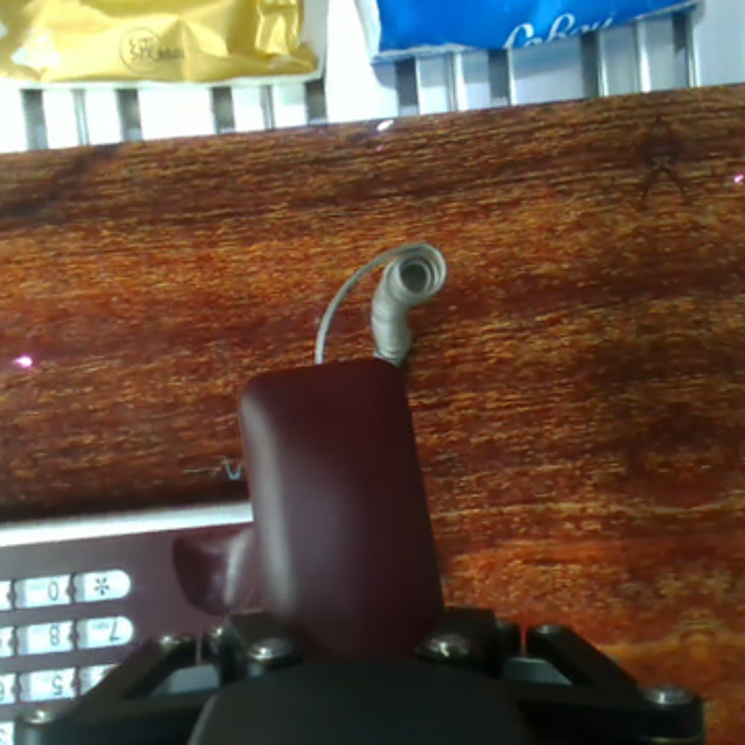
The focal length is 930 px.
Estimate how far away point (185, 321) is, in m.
0.401
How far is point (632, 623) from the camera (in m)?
0.415
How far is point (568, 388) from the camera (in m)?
0.407
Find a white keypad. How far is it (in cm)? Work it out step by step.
Position in the image: (102, 586)
Endpoints: (74, 588), (130, 583)
Apparent span = sqrt((130 - 74)^2 + (588 - 583)^2) = 56 px
Actual span: about 2.2 cm
Distance = focal length * actual span / apparent span = 930 * 2.2 / 56 = 36.5 cm
